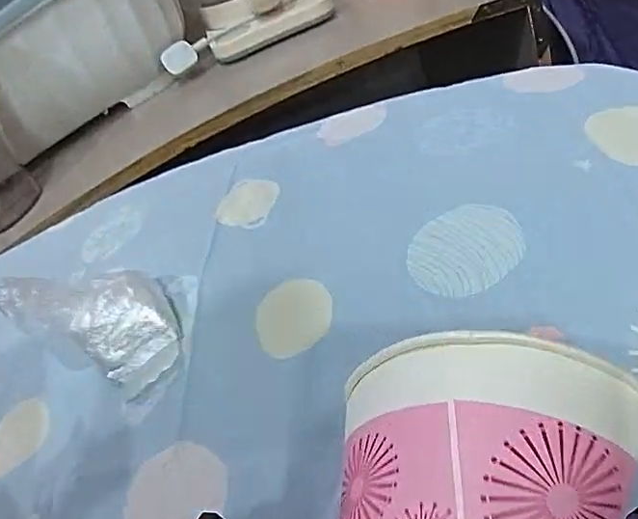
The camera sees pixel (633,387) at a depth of 123 millimetres.
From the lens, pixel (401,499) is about 115 millimetres away.
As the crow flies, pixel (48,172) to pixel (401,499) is 606 millimetres.
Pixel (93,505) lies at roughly 208 millimetres from the camera.
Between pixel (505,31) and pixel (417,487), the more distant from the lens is pixel (505,31).
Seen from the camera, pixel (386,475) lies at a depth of 122 millimetres.
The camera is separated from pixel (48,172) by 609 millimetres.
